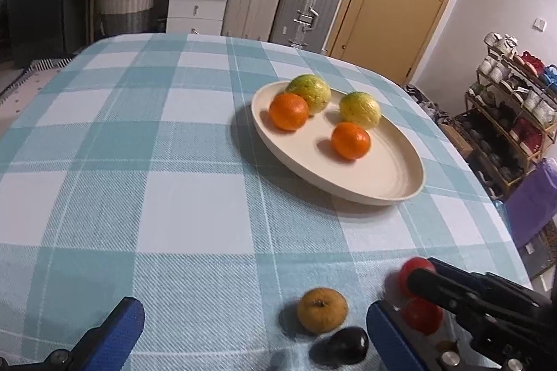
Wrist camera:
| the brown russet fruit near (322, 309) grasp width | 0.034 m |
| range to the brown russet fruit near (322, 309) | 0.158 m |
